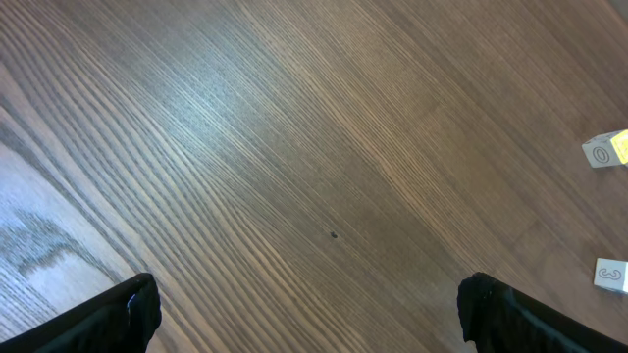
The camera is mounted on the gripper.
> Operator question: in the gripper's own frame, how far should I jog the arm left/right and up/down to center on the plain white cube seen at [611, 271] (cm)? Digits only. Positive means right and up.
(+31.3, -16.2)
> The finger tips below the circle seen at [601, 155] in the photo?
yes
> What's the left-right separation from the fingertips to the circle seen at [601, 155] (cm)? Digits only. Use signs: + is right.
+31.7
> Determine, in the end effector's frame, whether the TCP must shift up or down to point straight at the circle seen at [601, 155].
down
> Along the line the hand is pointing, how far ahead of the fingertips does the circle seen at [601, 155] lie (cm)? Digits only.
25.4
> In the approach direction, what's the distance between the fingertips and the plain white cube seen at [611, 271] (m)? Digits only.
0.185
